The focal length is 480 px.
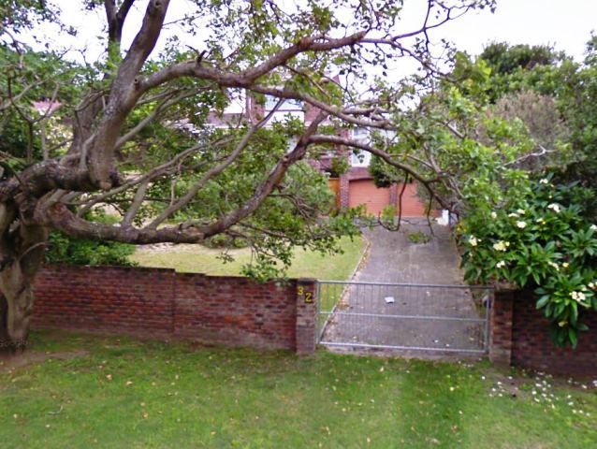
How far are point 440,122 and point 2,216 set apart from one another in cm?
549

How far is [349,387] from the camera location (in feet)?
20.4

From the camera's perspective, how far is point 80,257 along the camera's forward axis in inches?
337

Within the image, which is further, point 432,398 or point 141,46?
point 432,398

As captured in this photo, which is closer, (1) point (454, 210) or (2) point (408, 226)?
(1) point (454, 210)

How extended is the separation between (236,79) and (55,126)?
585 cm

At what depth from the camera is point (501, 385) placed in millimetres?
6316

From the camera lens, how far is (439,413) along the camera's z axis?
5.50 m

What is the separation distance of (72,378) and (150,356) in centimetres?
117

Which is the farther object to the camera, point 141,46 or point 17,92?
point 17,92

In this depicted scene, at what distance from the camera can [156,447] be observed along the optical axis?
473 centimetres

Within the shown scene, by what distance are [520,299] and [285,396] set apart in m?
3.60

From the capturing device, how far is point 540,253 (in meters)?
5.79

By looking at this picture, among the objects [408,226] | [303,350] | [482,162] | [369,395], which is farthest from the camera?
[408,226]

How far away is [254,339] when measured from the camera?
775 centimetres

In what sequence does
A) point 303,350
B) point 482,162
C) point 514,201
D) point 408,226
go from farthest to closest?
point 408,226 > point 303,350 > point 514,201 > point 482,162

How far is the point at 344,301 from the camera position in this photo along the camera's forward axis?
1003 centimetres

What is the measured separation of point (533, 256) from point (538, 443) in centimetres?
211

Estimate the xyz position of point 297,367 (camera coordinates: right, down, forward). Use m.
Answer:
(-0.02, 2.07, 6.95)

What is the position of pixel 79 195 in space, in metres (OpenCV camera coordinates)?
(-3.27, -0.43, 7.12)

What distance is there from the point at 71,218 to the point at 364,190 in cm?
1941

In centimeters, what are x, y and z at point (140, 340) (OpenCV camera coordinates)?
(-266, 195, 807)

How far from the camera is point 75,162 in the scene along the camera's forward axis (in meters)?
6.24
